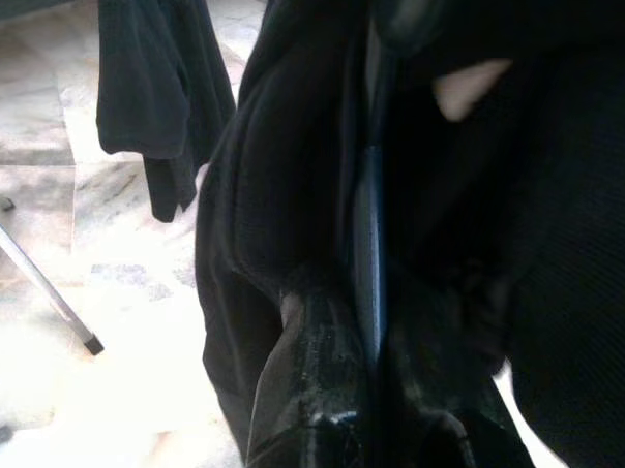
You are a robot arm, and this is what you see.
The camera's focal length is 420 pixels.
| distance camera to the surface at column 57, row 302 | 28.8 inches |
| closest between the surface at column 350, row 346 and the surface at column 262, row 249 | the surface at column 350, row 346 |
| camera depth of the surface at column 21, row 197 | 37.3 inches |
| depth at the surface at column 386, row 370 | 2.5 inches |
| extra camera distance the surface at column 59, row 132 compared to the surface at column 237, row 210 | 37.9 inches |
| true distance the surface at column 21, row 197 to the surface at column 59, row 132 | 8.1 inches |
